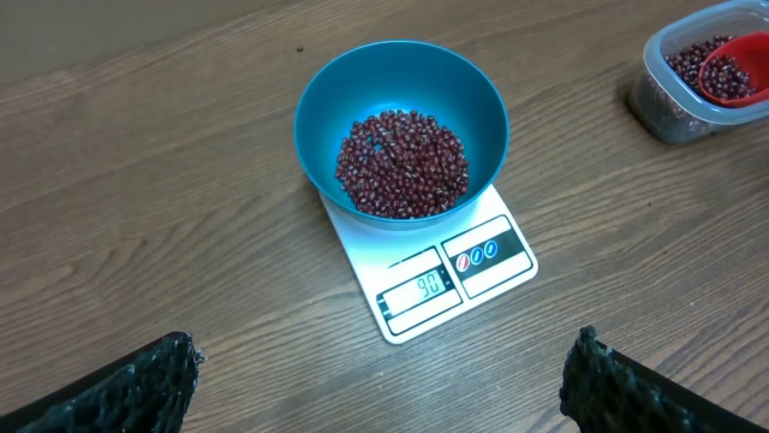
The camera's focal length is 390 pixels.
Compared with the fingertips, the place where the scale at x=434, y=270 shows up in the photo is higher.
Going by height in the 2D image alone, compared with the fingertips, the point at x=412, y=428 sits lower.
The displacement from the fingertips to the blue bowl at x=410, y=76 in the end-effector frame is 22 mm to the right, 31 mm up and 306 mm forward.
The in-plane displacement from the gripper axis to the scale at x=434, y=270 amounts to 42 mm to the right and 120 mm down.
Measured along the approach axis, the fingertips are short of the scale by 217 mm.
